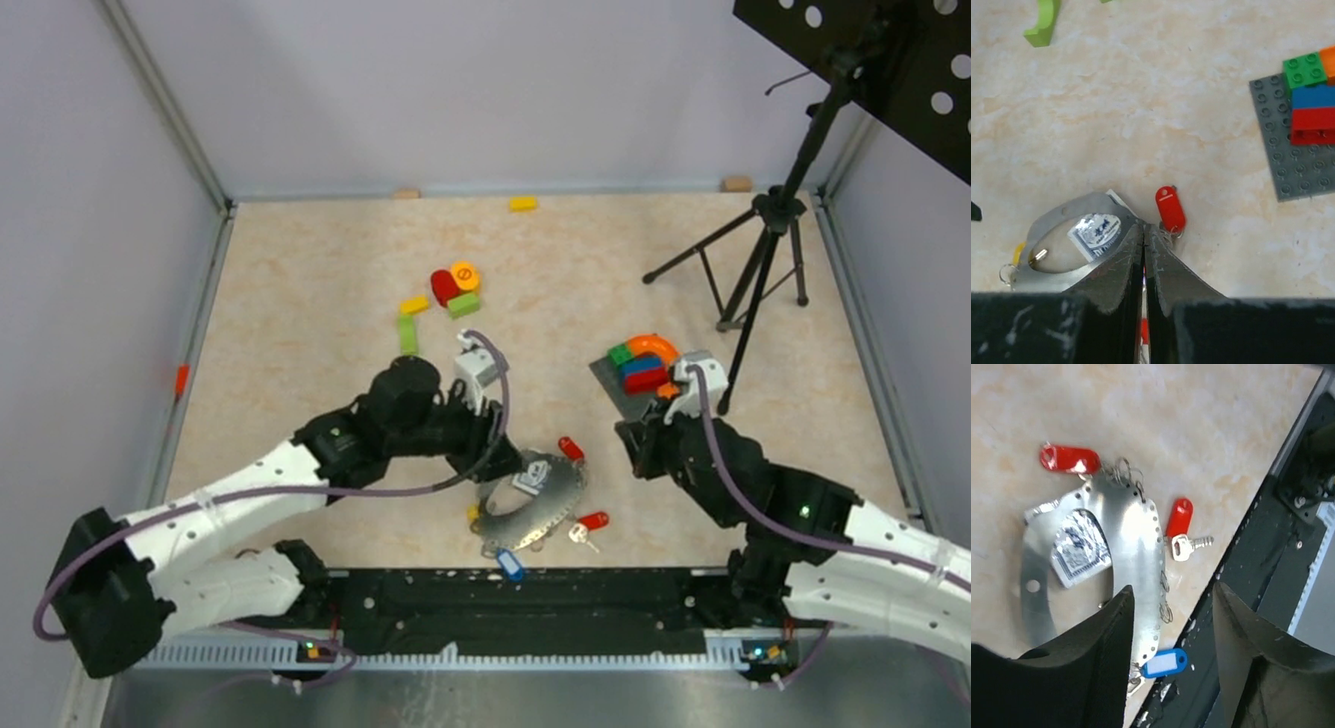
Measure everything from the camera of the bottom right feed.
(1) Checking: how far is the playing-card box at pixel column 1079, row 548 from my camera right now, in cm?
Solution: About 25.7 centimetres
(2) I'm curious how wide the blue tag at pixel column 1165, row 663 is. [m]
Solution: About 0.022 metres
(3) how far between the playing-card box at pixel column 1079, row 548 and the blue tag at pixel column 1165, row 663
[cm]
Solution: About 13.2 centimetres
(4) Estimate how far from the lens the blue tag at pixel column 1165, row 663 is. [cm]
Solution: About 30.2 centimetres
